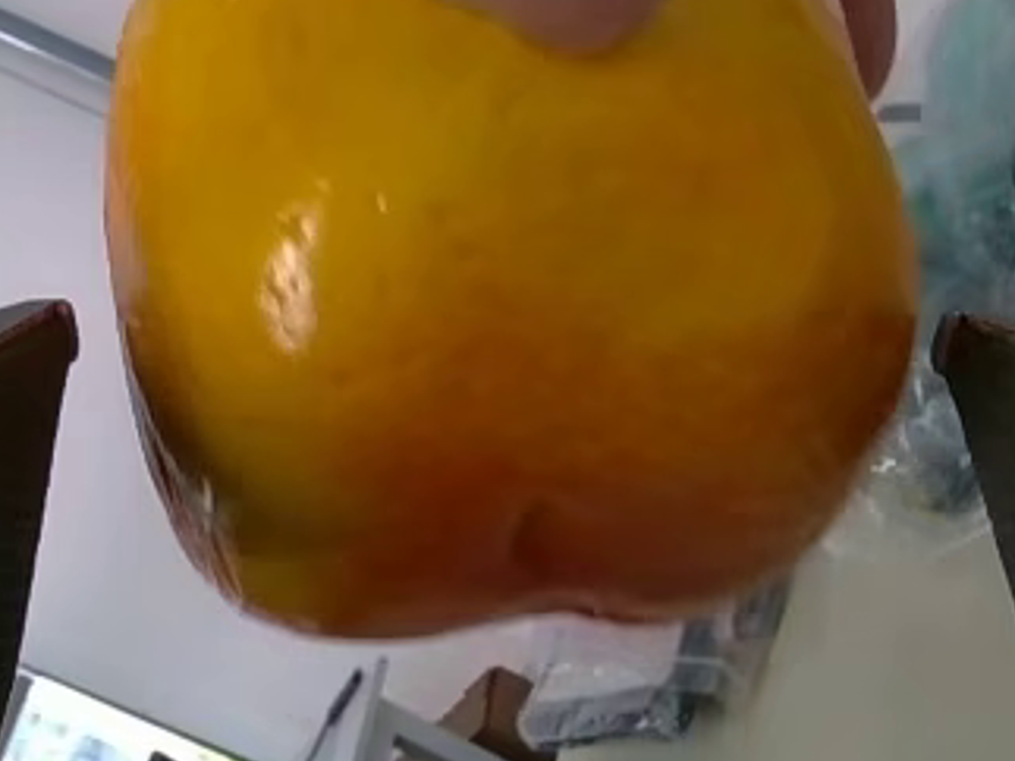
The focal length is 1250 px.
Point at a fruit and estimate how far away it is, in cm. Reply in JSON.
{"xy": [510, 215], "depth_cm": 7.6}
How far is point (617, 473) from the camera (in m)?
0.082
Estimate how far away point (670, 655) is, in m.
0.621
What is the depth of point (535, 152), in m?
0.077
